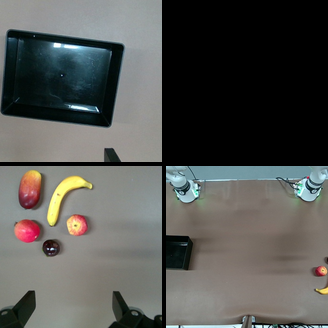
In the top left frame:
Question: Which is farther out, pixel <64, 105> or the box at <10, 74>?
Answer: pixel <64, 105>

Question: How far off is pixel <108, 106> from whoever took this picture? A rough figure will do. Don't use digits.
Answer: twenty-three inches

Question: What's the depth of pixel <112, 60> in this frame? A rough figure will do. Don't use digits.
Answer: twenty-three inches

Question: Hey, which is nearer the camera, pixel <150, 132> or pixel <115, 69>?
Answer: pixel <115, 69>

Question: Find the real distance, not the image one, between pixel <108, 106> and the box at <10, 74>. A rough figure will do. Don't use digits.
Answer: twelve inches

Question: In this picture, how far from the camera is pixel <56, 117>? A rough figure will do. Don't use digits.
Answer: twenty-two inches

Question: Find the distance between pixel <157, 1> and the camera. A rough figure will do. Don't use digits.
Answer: twenty-four inches

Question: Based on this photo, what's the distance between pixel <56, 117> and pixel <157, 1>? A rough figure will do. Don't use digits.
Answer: nineteen inches

